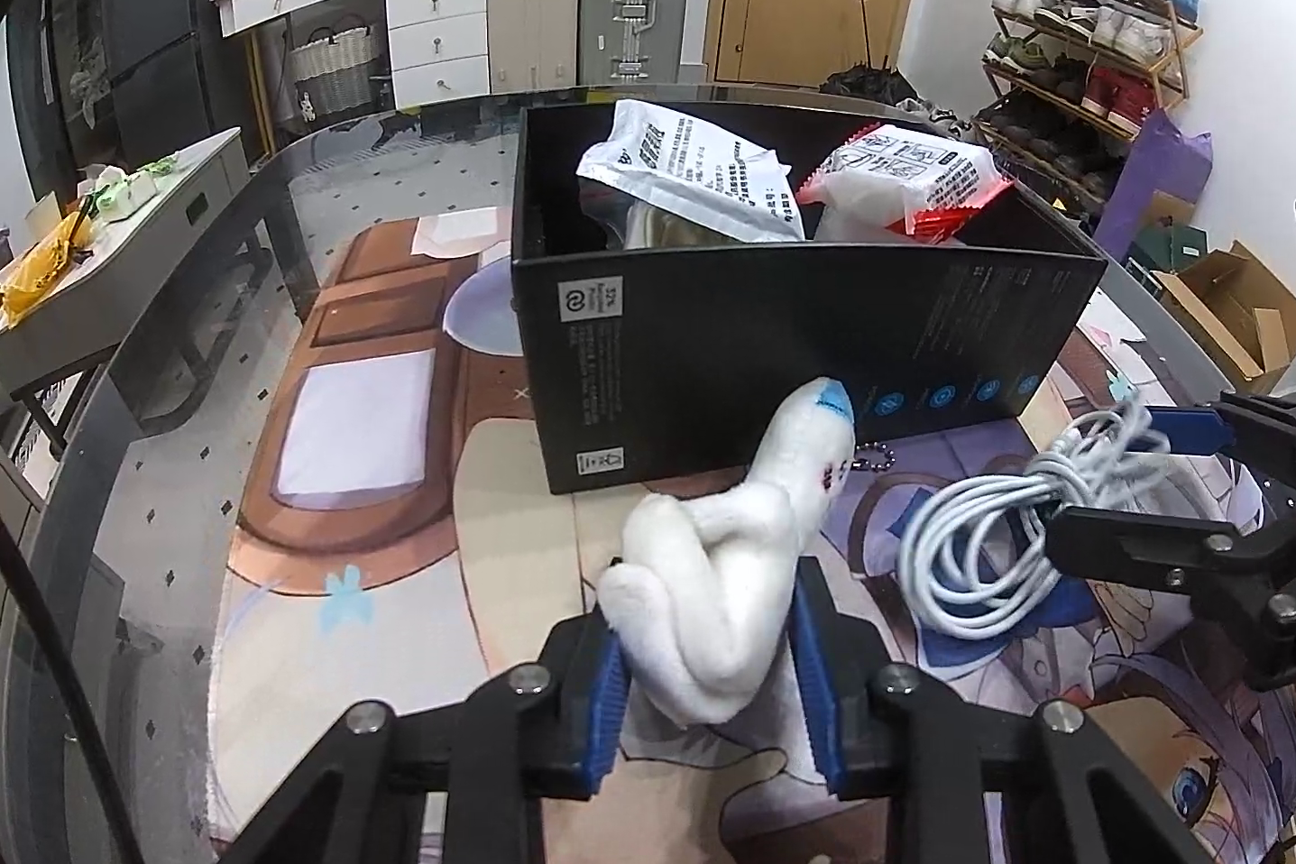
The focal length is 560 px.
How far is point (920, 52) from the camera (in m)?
2.010
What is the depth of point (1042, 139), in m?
1.317
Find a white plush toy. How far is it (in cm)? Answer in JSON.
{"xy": [697, 602], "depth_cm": 9.2}
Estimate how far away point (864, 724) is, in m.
0.071
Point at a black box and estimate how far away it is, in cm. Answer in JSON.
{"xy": [662, 362], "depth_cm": 12.3}
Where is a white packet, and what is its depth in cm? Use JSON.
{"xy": [747, 178], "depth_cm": 14.8}
